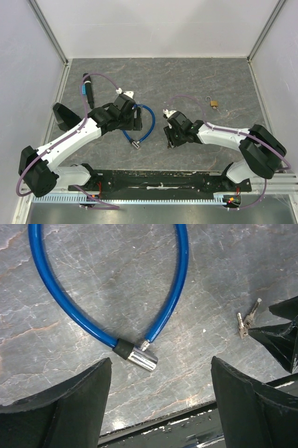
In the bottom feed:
Is 20 inches more than the distance from the fingertips to the black base rail near (182,430)? Write 1 for yes and 0 for no.
Answer: 1
